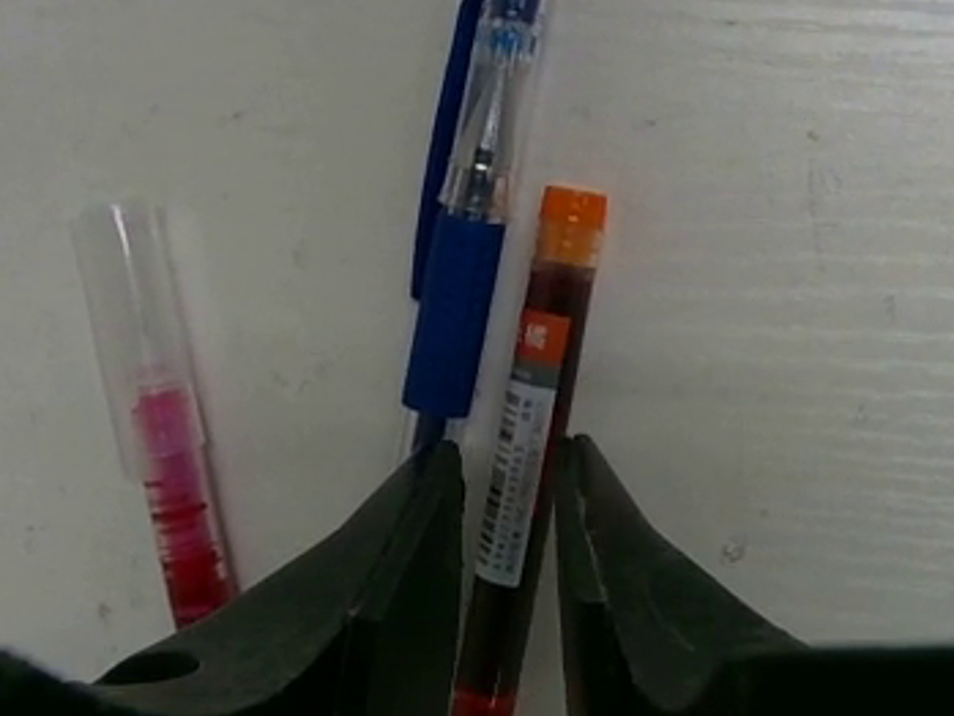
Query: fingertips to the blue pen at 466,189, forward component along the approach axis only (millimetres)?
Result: 33
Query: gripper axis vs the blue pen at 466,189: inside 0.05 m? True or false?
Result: True.
